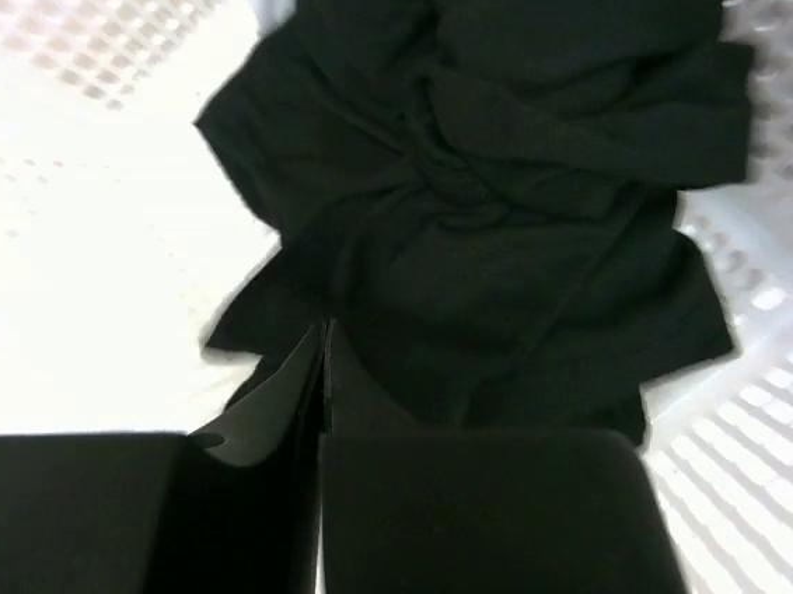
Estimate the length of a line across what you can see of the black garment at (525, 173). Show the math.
Actual span ~ 20.7 cm
Endpoints: (229, 173), (744, 173)
Span in the image = 744 - 229 = 515 px
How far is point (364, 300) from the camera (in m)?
0.209
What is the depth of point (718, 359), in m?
0.197
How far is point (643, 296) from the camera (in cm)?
19.4
